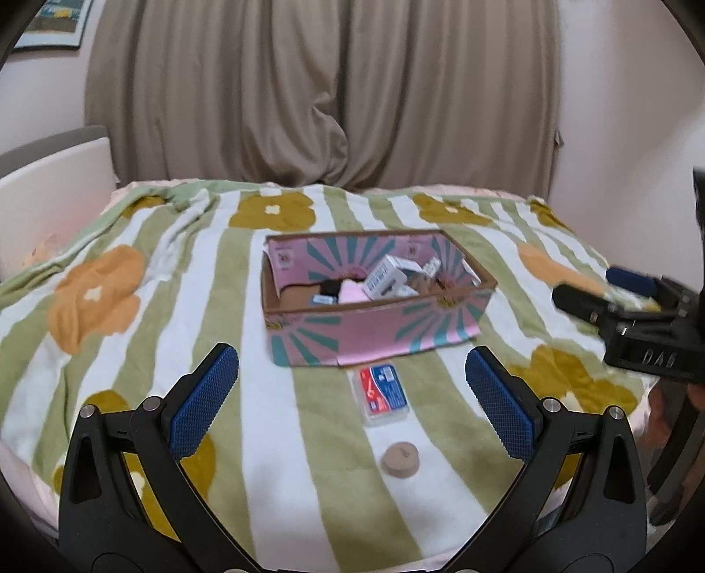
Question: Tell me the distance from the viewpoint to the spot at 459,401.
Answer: ~11.9 in

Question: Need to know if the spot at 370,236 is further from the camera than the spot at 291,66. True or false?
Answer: false

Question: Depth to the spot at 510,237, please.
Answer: ~24.2 in

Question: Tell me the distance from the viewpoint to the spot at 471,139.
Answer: ~40.9 in

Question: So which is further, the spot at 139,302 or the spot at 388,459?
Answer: the spot at 139,302

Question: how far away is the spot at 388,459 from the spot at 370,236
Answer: ~13.1 in

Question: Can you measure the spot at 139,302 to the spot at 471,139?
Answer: ~51.3 in

